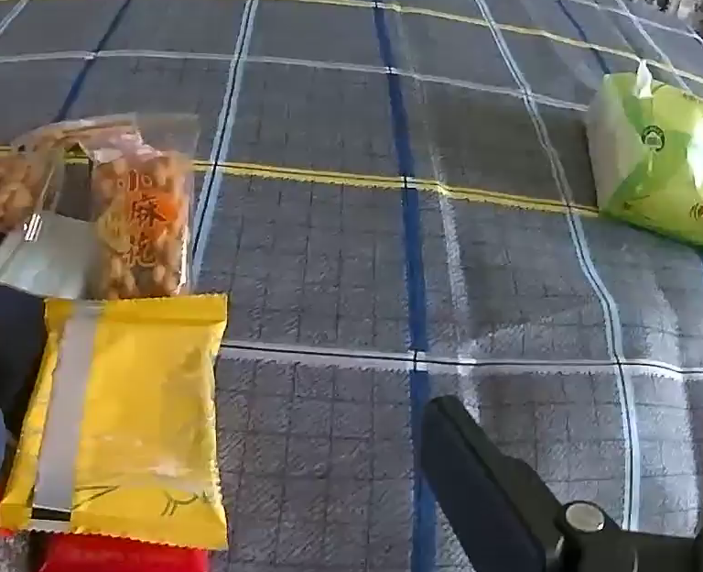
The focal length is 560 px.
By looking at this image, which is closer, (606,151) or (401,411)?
(401,411)

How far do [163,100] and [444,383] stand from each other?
0.764 feet

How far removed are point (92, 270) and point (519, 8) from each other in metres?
0.456

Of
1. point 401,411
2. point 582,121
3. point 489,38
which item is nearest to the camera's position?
point 401,411

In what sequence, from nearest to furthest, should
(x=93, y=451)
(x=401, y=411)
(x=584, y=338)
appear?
(x=93, y=451)
(x=401, y=411)
(x=584, y=338)

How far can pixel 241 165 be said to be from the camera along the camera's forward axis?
29.4cm

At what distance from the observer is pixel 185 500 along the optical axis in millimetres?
163

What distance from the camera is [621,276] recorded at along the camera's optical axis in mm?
290

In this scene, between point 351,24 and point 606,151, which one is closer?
point 606,151

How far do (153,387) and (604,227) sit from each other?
0.264 m

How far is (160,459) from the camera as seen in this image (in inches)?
6.60

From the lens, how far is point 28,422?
0.158 m

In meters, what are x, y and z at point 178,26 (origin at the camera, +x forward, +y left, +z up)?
(0.373, 0.122, 0.194)

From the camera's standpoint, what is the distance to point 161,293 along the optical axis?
216 mm

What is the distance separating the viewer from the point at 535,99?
0.380m

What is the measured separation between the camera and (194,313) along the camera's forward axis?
20.8cm

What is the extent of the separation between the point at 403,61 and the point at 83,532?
0.352 meters

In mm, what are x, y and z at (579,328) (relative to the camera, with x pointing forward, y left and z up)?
(260, -113, -22)

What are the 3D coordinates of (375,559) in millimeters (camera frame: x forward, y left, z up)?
(189, -14, -99)

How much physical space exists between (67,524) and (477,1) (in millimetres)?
510

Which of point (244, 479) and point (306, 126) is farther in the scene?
point (306, 126)

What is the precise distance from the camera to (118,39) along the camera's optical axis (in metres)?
0.354

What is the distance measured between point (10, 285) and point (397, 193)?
0.198m
